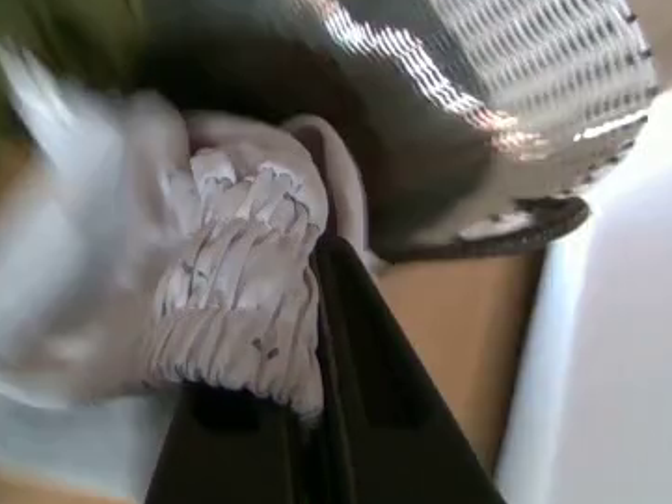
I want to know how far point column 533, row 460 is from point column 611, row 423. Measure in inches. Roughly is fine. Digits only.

5

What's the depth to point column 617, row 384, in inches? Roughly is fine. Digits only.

35

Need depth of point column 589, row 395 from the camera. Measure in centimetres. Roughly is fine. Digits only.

91

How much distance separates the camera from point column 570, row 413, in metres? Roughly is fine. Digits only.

0.93

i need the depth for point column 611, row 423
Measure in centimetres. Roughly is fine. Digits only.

87

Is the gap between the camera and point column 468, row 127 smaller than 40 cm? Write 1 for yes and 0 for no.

0

